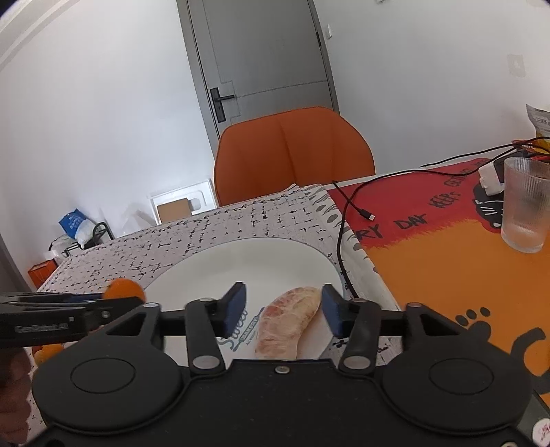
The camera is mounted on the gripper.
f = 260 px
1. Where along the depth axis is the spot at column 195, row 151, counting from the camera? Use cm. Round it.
approximately 152 centimetres
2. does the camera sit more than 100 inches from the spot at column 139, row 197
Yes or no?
no
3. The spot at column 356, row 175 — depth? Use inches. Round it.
approximately 24 inches
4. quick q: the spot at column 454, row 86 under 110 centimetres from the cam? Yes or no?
yes
